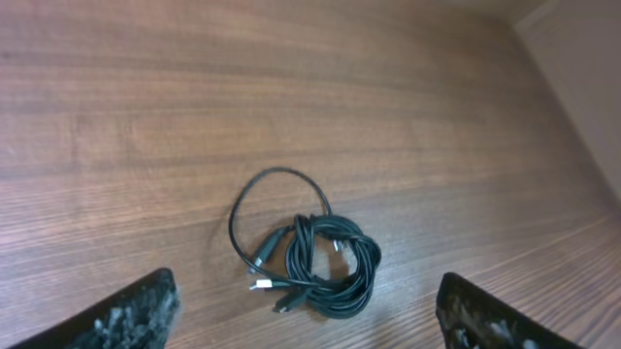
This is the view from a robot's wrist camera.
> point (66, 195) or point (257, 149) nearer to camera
point (66, 195)
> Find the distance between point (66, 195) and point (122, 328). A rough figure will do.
20 centimetres
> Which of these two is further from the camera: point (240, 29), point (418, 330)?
point (240, 29)
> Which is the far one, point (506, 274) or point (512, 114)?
point (512, 114)
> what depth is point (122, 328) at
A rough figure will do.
7 centimetres
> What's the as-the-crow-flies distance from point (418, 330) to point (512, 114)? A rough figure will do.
49 centimetres
